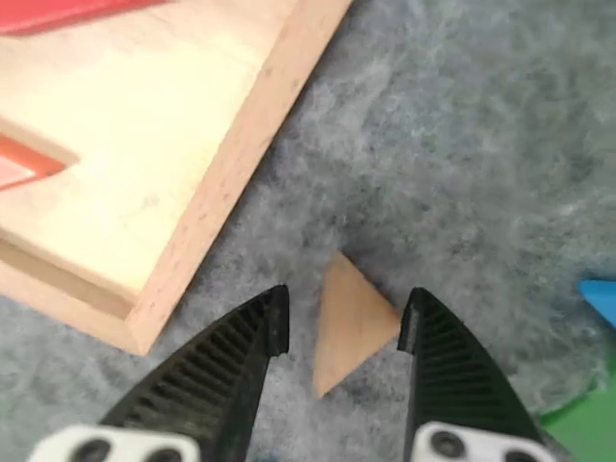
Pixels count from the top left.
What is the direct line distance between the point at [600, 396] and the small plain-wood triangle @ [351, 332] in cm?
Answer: 8.2 cm.
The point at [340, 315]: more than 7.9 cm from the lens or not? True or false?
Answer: True.
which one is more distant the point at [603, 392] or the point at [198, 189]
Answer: The point at [603, 392].
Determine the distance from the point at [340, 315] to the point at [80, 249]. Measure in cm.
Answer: 7.7 cm.
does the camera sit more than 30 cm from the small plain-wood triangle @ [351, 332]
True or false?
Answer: False.
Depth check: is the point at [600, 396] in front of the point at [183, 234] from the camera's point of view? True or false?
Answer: False.
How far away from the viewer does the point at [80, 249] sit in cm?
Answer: 12.4 cm.
